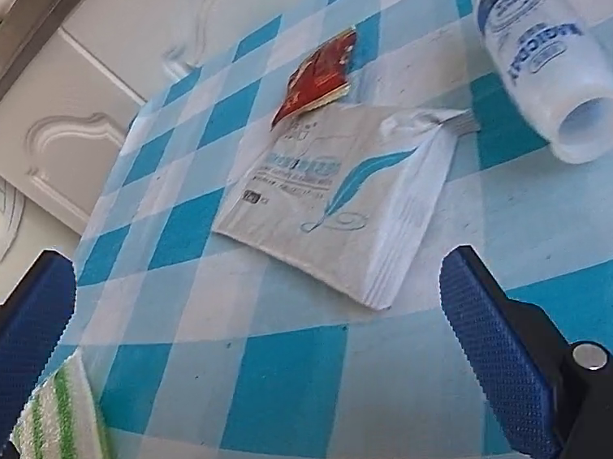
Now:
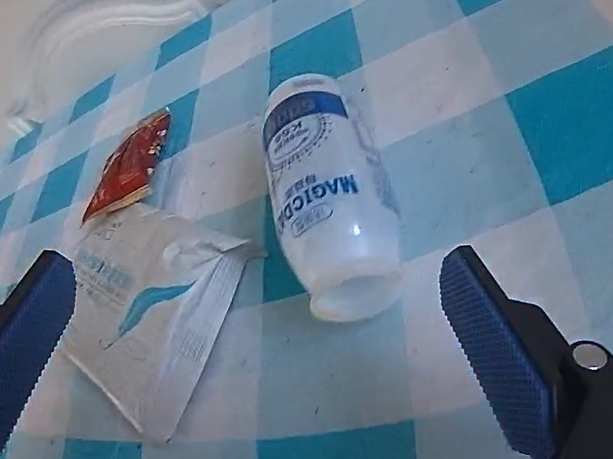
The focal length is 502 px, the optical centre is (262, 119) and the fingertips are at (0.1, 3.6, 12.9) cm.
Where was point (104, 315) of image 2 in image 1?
[305, 203]
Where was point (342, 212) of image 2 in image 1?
[575, 49]
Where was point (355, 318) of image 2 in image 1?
[583, 160]
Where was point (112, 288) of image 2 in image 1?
[312, 178]
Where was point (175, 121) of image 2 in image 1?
[361, 38]
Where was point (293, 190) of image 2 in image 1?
[525, 36]
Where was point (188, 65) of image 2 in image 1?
out of view
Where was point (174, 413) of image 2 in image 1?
[394, 280]
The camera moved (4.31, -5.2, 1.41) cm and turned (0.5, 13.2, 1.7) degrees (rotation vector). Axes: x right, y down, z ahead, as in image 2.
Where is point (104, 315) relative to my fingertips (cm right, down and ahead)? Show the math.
Match in image 1: (305, 203)
Lens distortion: too large to triangulate
Estimated depth ≈ 21.7 cm
Right of the camera ≈ -7.5 cm
Down from the camera ≈ 9.3 cm
Offset = (right, down, depth) − fingertips = (-7.5, 9.3, 21.7) − (0.1, 3.6, 12.9) = (-7.6, 5.7, 8.8) cm
Between the fingers? no
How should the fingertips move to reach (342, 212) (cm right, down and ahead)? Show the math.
Match in image 1: (575, 49)
Lens distortion: too large to triangulate
Estimated depth ≈ 14.7 cm
Right of the camera = (x − centre x) × depth ÷ focal length = (342 − 262) × 14.7 ÷ 502 = 2.3 cm
Down from the camera = (y − centre y) × depth ÷ focal length = (212 − 119) × 14.7 ÷ 502 = 2.7 cm
Offset = (right, down, depth) − fingertips = (2.3, 2.7, 14.7) − (0.1, 3.6, 12.9) = (2.2, -0.9, 1.8) cm
Between the fingers? no
